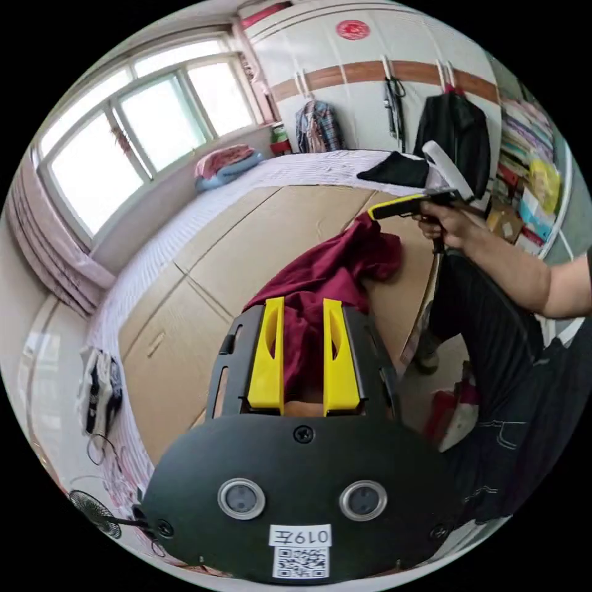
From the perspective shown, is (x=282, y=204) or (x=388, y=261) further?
(x=282, y=204)

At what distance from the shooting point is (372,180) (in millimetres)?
844

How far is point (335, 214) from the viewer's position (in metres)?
0.705

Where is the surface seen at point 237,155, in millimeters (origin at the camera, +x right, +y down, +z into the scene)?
(-743, -1795, 1628)

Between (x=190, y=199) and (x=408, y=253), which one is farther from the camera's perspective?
(x=190, y=199)

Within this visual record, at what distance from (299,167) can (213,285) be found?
4.387ft

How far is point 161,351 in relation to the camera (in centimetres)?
57.7

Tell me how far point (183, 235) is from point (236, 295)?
3.546 ft

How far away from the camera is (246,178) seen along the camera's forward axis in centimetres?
157.3

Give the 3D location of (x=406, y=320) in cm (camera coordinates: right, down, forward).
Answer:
(27.0, 4.9, 37.9)

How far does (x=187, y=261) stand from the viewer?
928 millimetres

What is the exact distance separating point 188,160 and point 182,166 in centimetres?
12.4

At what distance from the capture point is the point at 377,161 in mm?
999

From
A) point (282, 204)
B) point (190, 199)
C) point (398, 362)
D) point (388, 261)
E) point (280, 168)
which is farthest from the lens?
point (190, 199)

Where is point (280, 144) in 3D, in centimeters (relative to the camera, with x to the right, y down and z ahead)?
(-28.4, -270.6, 229.8)

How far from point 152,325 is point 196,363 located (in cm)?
44.3

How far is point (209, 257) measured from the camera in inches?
32.37

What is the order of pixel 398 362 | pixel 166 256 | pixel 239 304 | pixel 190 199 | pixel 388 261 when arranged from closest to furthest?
1. pixel 398 362
2. pixel 388 261
3. pixel 239 304
4. pixel 166 256
5. pixel 190 199

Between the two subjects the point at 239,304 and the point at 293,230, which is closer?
the point at 239,304

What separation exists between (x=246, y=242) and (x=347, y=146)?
7.720 feet

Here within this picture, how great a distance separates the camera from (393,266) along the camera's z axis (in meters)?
0.461

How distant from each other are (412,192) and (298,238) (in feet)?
2.261

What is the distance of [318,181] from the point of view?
100.6 centimetres
